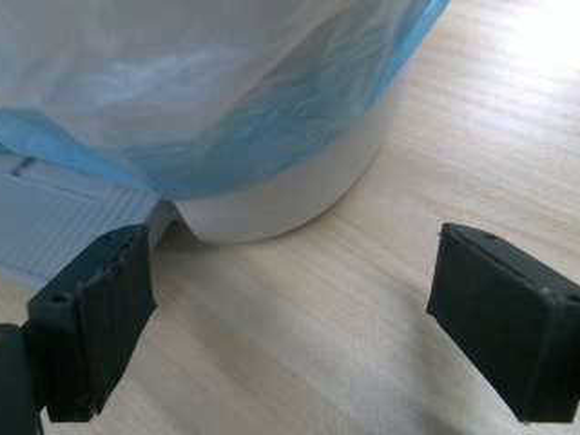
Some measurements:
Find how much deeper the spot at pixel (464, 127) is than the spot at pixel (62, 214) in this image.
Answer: about 0.050 m
